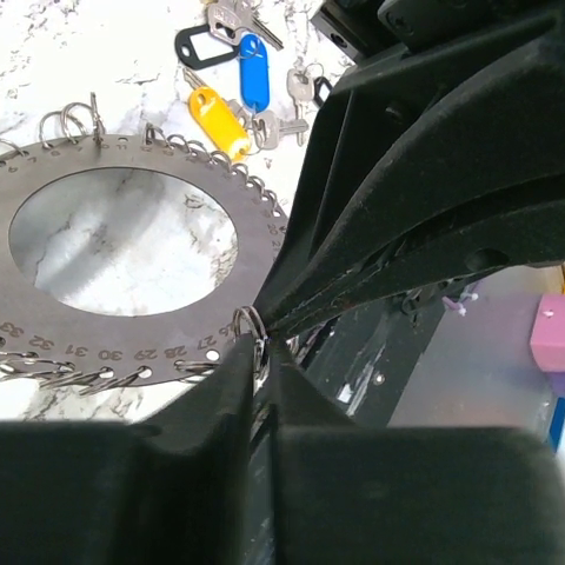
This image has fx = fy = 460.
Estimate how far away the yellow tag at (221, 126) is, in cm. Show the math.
True span ≈ 4.8 cm
Opposite edges: (193, 90), (245, 155)
Span in pixels = √((245 − 193)² + (155 − 90)²) = 83 px
Depth = focal length × true span ÷ span in pixels = 460 × 4.8 ÷ 83 = 26.6 cm
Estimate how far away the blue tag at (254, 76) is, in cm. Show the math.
True span ≈ 4.9 cm
Opposite edges: (252, 34), (256, 110)
Span in pixels = √((256 − 252)² + (110 − 34)²) = 76 px
Depth = focal length × true span ÷ span in pixels = 460 × 4.9 ÷ 76 = 29.7 cm
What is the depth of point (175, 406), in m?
0.089
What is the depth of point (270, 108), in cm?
31.2
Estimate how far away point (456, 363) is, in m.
0.529
